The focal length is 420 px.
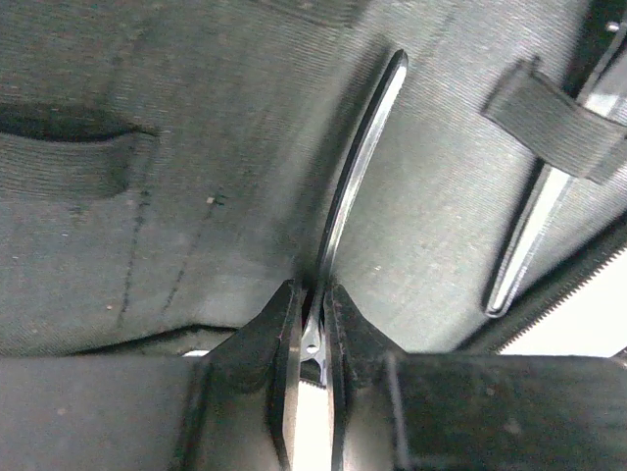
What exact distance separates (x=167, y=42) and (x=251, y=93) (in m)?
0.021

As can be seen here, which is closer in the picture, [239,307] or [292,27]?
[292,27]

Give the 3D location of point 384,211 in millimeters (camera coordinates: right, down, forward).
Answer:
(22, -7, 130)

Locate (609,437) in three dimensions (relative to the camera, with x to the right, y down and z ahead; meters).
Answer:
(0.022, 0.015, 0.030)

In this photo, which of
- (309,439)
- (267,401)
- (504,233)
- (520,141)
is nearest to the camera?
(267,401)

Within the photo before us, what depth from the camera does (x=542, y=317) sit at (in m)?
0.162

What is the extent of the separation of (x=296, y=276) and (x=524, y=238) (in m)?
0.075

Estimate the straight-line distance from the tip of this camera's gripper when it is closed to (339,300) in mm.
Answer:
33

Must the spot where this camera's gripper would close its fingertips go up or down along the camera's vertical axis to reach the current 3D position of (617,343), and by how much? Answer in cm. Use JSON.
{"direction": "down", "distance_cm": 2.5}

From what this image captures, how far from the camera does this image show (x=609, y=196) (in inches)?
5.15

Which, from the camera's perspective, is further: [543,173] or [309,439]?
[309,439]

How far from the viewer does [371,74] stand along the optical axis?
103 millimetres

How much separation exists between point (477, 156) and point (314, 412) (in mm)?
142

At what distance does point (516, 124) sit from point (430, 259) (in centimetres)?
5.2

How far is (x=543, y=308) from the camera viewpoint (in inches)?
6.27

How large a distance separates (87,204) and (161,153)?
24 millimetres

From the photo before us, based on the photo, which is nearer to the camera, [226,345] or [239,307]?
[226,345]

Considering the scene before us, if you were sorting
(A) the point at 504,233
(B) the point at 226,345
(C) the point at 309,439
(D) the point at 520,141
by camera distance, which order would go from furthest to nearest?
(C) the point at 309,439
(A) the point at 504,233
(D) the point at 520,141
(B) the point at 226,345

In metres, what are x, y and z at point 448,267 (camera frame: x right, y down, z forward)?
(0.048, 0.011, 0.149)

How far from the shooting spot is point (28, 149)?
0.097 metres

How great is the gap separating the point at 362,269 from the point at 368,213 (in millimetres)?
24

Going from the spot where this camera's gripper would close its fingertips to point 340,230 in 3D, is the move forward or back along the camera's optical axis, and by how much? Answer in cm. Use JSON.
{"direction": "back", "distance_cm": 2.6}

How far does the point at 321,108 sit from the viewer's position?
0.106m

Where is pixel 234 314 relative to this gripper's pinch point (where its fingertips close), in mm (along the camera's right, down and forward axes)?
(-26, 9, 0)

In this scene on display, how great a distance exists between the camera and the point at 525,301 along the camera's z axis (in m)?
0.159

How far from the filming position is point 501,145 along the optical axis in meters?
0.118

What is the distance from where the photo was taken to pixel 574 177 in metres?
0.123
